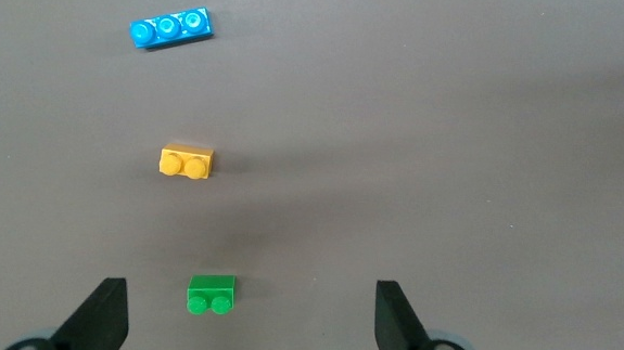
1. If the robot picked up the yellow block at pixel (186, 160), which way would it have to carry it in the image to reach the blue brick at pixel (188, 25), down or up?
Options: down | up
up
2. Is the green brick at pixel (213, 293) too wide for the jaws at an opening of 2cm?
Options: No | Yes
Yes
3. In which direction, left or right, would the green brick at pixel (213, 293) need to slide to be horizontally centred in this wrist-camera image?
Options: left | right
right
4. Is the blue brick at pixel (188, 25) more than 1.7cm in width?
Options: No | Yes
Yes
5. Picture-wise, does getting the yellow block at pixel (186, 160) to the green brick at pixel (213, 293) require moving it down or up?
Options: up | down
down
